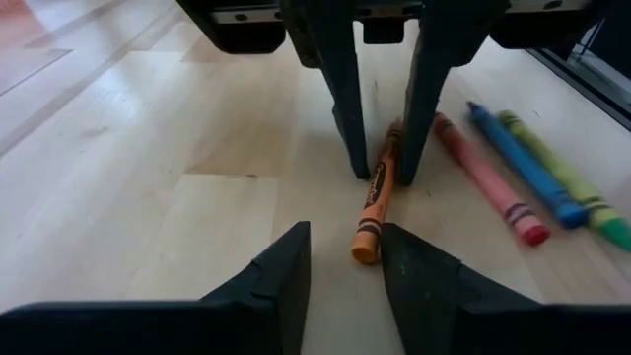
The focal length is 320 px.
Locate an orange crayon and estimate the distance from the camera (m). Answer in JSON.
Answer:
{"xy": [375, 197], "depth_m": 0.123}

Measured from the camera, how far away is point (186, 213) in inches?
4.85

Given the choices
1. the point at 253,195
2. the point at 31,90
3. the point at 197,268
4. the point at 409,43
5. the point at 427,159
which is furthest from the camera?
the point at 409,43

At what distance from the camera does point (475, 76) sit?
22.3 centimetres

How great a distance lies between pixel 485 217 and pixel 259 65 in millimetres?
178

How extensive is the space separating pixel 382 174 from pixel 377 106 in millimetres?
70

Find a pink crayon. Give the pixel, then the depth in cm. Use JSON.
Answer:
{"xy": [488, 183], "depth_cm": 13.3}

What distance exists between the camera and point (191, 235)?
11.6 cm

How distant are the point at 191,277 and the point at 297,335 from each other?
0.146ft

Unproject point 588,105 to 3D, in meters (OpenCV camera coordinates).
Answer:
(0.167, -0.047, 0.196)

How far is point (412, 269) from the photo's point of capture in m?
0.079

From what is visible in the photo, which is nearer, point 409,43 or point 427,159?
point 427,159

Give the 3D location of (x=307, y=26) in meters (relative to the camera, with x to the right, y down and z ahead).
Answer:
(-0.004, -0.062, 0.128)

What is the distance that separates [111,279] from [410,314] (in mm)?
92

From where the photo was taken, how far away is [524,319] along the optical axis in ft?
0.142

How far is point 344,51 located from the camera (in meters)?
0.130

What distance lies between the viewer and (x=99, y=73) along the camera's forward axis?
8.44 inches

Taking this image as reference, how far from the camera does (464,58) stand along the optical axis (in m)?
0.149

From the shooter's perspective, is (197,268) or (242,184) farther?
(242,184)
